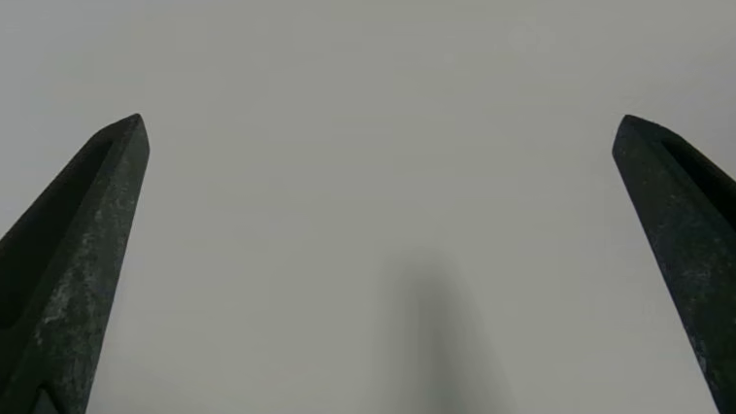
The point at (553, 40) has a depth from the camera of 26.7 cm.
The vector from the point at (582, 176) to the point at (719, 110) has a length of 6.3 cm.
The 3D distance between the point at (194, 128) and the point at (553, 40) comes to 15.6 cm.
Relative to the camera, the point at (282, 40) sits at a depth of 28.1 cm.
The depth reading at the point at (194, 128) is 25.1 cm.
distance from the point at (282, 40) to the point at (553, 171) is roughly 13.4 cm
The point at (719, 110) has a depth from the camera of 23.8 cm.
